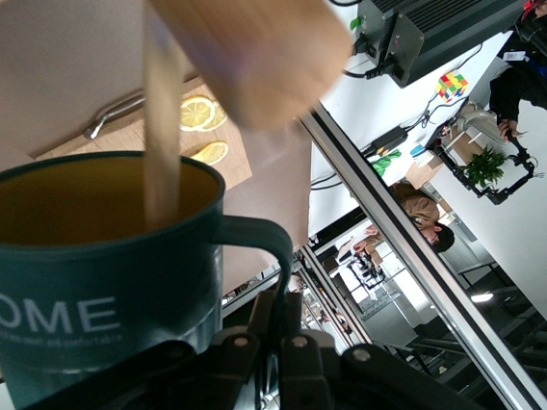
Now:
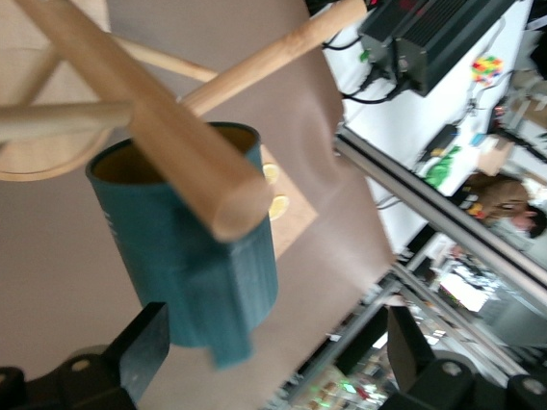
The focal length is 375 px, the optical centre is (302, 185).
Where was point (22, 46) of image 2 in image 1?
out of view
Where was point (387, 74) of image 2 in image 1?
[373, 51]
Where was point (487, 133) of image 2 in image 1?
[427, 148]
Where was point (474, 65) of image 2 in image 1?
[443, 78]
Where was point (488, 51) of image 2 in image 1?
[459, 69]
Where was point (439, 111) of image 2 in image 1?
[397, 111]
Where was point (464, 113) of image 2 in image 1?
[418, 121]
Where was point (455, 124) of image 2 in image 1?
[406, 129]
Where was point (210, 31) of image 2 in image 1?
out of view
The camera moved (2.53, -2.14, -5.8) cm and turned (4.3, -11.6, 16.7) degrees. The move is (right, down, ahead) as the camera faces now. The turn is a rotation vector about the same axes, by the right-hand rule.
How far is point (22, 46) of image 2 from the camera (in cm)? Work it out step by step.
Same point in image 1: out of view, so can't triangulate
Depth ≈ 28.9 cm
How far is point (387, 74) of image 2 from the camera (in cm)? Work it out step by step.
Same point in image 1: (373, 51)
Lens distortion: small
With the camera's turn undone = (373, 51) rotated by (-4.3, 11.6, -16.7) degrees = (412, 50)
Disparity in x = 412 - 387 = 25 px
Pixels from centre = 412 - 302 = 110 px
Depth = (focal length · move right - pixels from centre · move ahead) / disparity = (375 · 2.53 - 110 · (-5.8)) / 25 = (948.75 - (-638)) / 25 = 1586.75 / 25 = 63.5 cm
